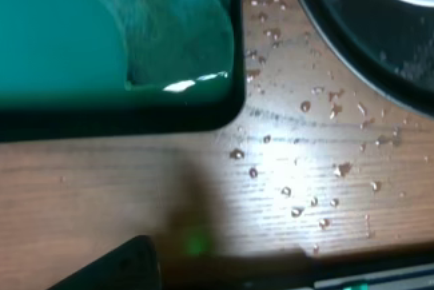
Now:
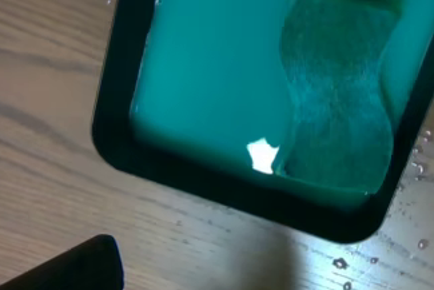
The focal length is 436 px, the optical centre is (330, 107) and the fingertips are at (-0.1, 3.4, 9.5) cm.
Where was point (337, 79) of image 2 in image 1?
out of view
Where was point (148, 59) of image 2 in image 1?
out of view
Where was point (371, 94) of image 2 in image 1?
out of view
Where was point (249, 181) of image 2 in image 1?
[109, 108]
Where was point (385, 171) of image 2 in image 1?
[232, 48]
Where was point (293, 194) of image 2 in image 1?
[159, 104]
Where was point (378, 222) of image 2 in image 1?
[242, 98]
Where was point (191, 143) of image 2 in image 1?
[27, 94]
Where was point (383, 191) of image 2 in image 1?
[237, 67]
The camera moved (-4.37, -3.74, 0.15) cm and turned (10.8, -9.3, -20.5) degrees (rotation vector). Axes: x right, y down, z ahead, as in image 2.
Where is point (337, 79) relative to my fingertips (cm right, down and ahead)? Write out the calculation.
In image 1: out of view, so can't triangulate
Depth by eye ≈ 25.6 cm
Right of the camera = (x − centre x) × depth ÷ focal length = (337 − 330) × 25.6 ÷ 436 = 0.4 cm
Down from the camera = (y − centre y) × depth ÷ focal length = (79 − 107) × 25.6 ÷ 436 = -1.6 cm
From the fingertips = (right, down, depth) − fingertips = (0.4, -1.6, 25.6) − (-0.1, 3.4, 9.5) = (0.5, -5.0, 16.1) cm
Would closing now pinch that exact spot? no
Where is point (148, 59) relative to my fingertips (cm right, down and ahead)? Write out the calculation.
In image 1: out of view, so can't triangulate
Depth by eye ≈ 28.2 cm
Right of the camera = (x − centre x) × depth ÷ focal length = (148 − 330) × 28.2 ÷ 436 = -11.8 cm
Down from the camera = (y − centre y) × depth ÷ focal length = (59 − 107) × 28.2 ÷ 436 = -3.1 cm
From the fingertips = (right, down, depth) − fingertips = (-11.8, -3.1, 28.2) − (-0.1, 3.4, 9.5) = (-11.7, -6.5, 18.7) cm
Would closing now pinch that exact spot? no
